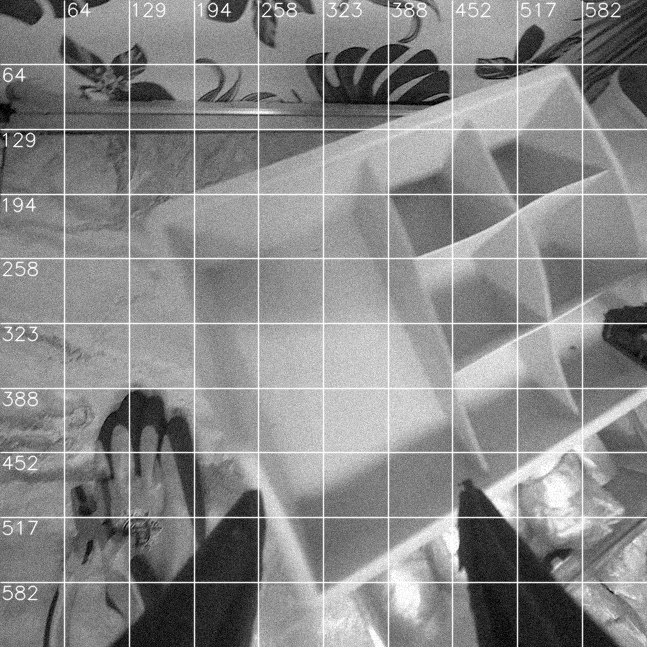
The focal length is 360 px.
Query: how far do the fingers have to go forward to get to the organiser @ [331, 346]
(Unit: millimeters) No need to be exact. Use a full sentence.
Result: The approach-axis offset between the TCP and the organiser @ [331, 346] is 94 millimeters.
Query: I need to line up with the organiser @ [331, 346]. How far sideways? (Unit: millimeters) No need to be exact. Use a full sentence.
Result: To be in line with the organiser @ [331, 346], the fingertips should slide 17 millimeters to the left.
